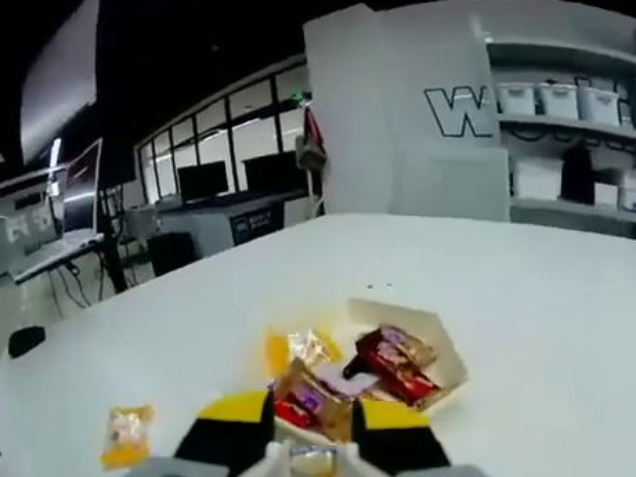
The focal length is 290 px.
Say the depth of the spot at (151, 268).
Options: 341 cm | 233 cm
341 cm
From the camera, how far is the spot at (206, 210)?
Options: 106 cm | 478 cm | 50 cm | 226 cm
226 cm
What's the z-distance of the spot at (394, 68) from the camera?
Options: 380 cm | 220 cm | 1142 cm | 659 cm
220 cm
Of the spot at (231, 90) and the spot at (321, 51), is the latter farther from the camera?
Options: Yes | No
No
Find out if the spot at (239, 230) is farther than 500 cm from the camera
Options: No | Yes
No
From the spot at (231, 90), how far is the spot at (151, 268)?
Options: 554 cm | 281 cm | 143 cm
281 cm
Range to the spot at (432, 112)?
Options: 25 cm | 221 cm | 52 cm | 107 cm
221 cm
